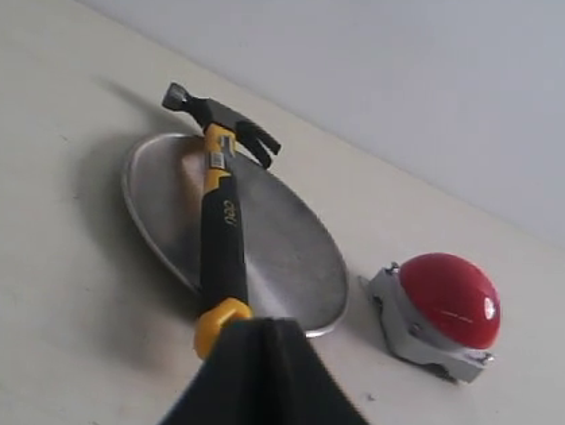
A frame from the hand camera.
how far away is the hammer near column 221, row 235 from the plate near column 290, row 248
11.6 cm.
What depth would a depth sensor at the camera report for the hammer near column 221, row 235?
42.8 cm.
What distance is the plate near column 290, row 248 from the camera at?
53.3 cm.
